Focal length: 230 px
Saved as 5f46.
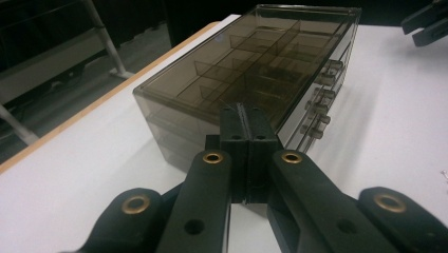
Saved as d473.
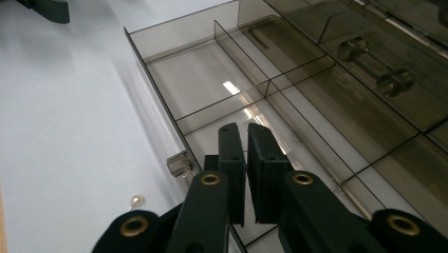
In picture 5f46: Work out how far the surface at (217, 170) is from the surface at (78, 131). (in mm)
335 millimetres
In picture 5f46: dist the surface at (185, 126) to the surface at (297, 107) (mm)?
86 millimetres
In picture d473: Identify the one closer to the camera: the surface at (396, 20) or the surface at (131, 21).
the surface at (396, 20)
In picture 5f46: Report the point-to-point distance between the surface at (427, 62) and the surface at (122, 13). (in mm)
2588 millimetres
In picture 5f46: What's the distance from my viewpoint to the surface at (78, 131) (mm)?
331 millimetres
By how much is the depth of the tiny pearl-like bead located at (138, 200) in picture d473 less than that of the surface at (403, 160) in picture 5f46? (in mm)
112 millimetres
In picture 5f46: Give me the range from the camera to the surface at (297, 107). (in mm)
164 millimetres
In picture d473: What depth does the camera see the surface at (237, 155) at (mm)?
75 millimetres
